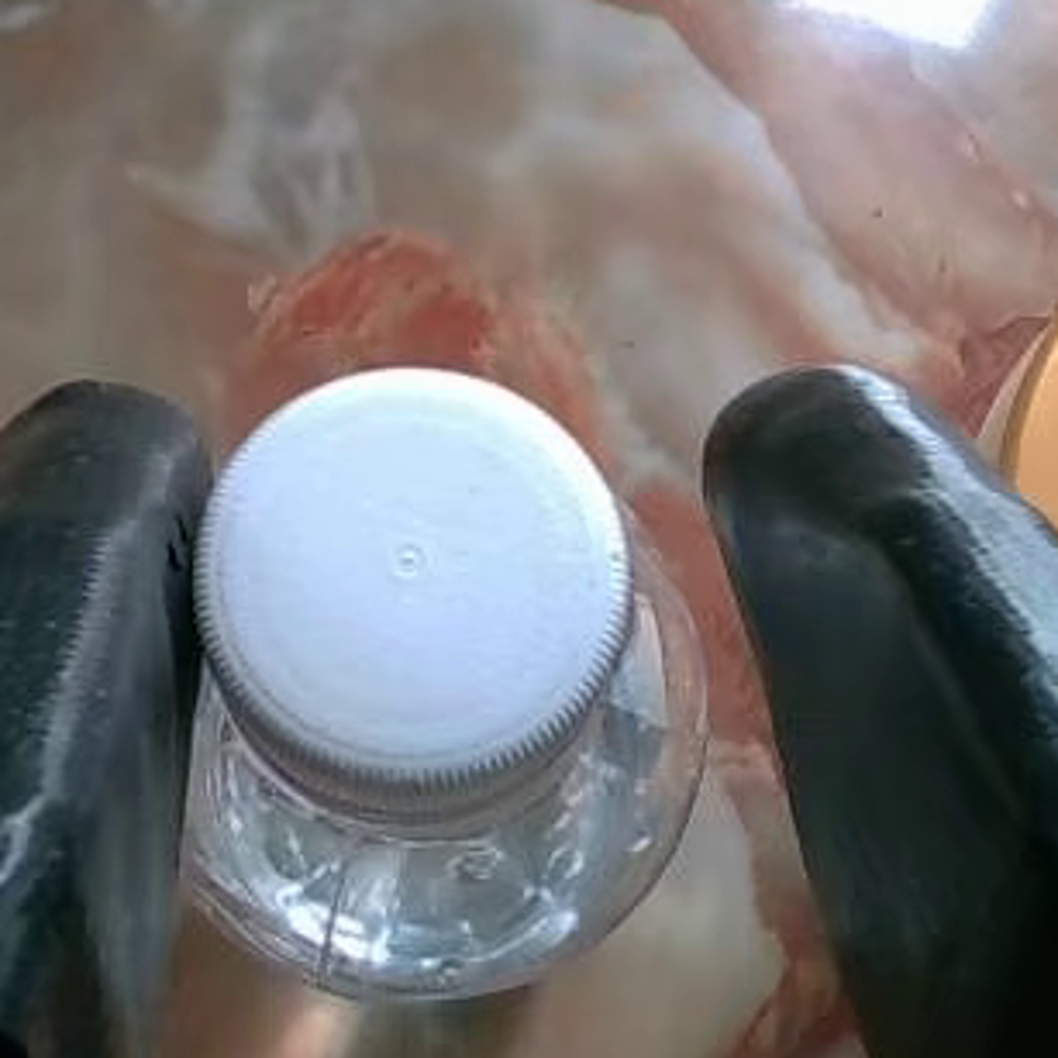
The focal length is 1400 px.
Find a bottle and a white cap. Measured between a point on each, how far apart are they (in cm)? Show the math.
Bottle: at (446, 759), depth ≈ 8.4 cm
White cap: at (415, 604), depth ≈ 8.8 cm
Gap across the image ≈ 0.9 cm
Depth gap = 8.8 - 8.4 = 0.4 cm
Distance = sqrt(gap across the image^2 + depth gap^2) = sqrt(0.9^2 + 0.4^2) = 1.0 cm
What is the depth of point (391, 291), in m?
0.25
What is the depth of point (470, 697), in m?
0.09
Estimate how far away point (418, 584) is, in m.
0.09
